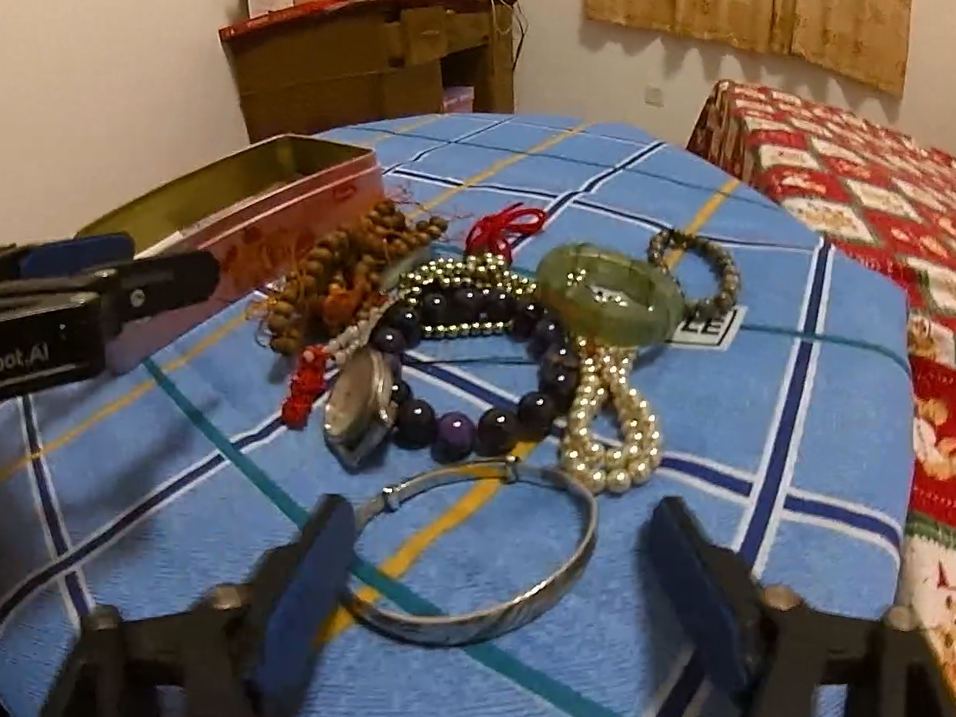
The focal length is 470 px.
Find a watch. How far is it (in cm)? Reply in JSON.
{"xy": [359, 413], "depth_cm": 14.2}
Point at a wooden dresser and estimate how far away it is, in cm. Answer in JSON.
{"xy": [372, 59], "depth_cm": 100.9}
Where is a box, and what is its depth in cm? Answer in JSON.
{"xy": [261, 205], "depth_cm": 21.5}
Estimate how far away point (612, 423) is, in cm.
15.3
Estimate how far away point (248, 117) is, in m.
1.212
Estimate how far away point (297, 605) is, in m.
0.076
